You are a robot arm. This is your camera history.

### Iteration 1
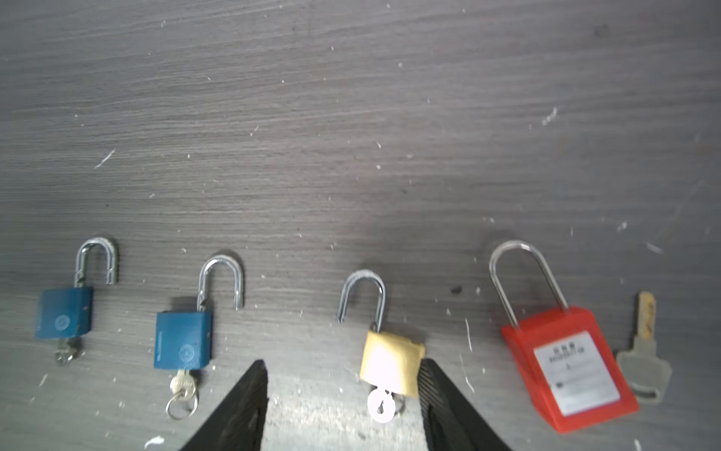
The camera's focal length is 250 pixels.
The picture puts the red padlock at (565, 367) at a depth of 4.9 inches.
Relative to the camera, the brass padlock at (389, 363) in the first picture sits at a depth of 5.9 inches.

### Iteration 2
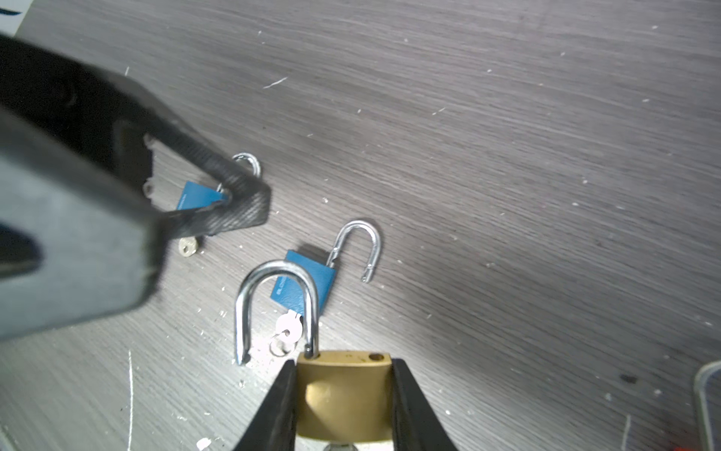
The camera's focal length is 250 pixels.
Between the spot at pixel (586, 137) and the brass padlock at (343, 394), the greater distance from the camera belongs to the spot at pixel (586, 137).
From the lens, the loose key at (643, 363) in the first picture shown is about 5.3 inches away.
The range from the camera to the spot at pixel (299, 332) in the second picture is 6.9 inches.
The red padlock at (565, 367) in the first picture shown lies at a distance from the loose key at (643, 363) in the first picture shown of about 2.0 inches.
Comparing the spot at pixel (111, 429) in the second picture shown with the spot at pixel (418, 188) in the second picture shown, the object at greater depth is the spot at pixel (111, 429) in the second picture shown.
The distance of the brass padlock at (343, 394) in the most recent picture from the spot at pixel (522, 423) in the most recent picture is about 4.9 inches.
